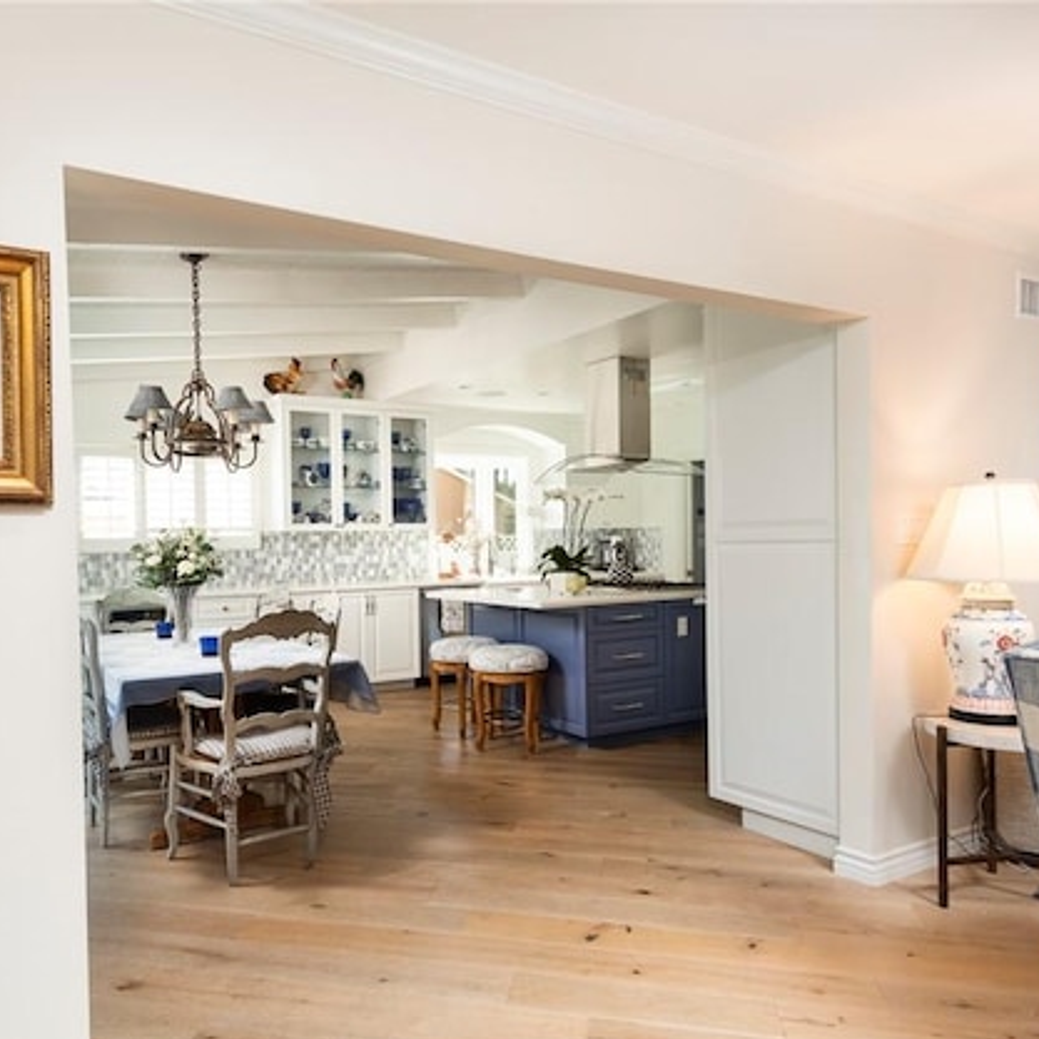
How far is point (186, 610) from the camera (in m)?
4.273
